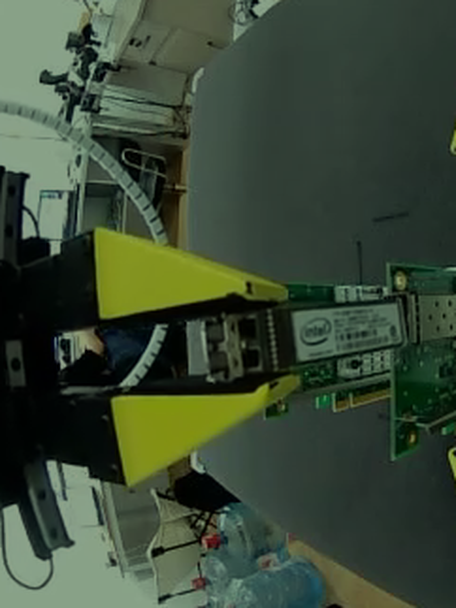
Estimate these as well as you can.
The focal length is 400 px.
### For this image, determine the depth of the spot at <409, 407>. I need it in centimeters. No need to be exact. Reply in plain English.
Relative to the camera, the spot at <409, 407> sits at a depth of 12 cm.

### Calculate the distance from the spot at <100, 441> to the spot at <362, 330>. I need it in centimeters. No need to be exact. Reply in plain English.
The spot at <100, 441> and the spot at <362, 330> sit about 9 cm from each other.

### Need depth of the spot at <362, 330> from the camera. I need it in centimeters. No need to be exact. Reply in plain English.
The spot at <362, 330> has a depth from the camera of 11 cm.

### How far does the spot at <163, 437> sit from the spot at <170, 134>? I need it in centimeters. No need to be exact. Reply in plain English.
Measured point to point, the spot at <170, 134> and the spot at <163, 437> are 273 cm apart.

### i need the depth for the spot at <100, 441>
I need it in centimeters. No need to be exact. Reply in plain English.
The distance between the lens and the spot at <100, 441> is 13 cm.

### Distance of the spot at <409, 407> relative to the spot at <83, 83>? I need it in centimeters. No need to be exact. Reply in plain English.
In the real scene, the spot at <83, 83> and the spot at <409, 407> are separated by 228 cm, point to point.

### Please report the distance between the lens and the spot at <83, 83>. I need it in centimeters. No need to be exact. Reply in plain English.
Measured from the camera, the spot at <83, 83> is 183 cm away.

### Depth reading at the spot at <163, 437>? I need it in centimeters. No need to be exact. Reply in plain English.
Along the camera's viewing axis, the spot at <163, 437> is 12 cm out.

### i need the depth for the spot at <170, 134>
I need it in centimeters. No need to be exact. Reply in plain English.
The spot at <170, 134> lies at roughly 254 cm from the camera.

